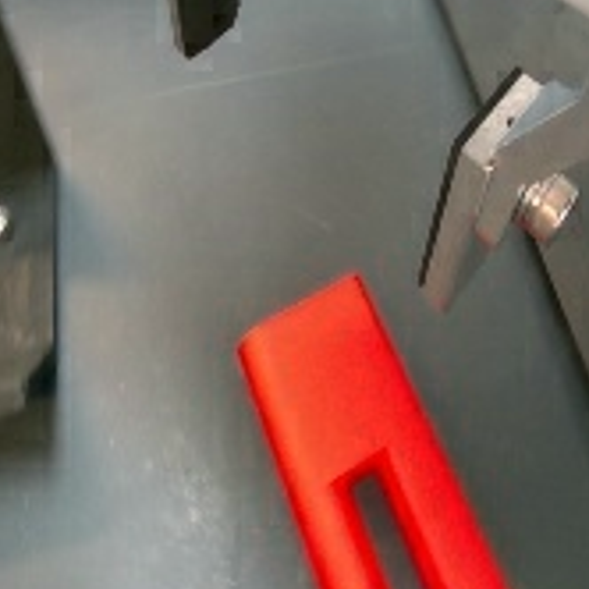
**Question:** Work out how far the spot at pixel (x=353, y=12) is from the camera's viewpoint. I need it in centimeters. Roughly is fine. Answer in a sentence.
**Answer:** Relative to the camera, the spot at pixel (x=353, y=12) sits at a depth of 30cm.

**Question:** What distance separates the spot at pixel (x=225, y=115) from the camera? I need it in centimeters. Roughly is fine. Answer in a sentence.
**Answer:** From where the picture was taken, the spot at pixel (x=225, y=115) is about 27cm away.

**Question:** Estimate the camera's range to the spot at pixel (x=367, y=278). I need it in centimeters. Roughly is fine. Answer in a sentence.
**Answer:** The camera sees the spot at pixel (x=367, y=278) at a depth of 24cm.

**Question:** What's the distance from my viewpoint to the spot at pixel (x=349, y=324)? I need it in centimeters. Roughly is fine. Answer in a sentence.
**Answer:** The photo places the spot at pixel (x=349, y=324) at a depth of 21cm.

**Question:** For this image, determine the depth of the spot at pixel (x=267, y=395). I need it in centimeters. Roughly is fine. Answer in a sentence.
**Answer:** From the look of it, the spot at pixel (x=267, y=395) is 20cm from the camera.

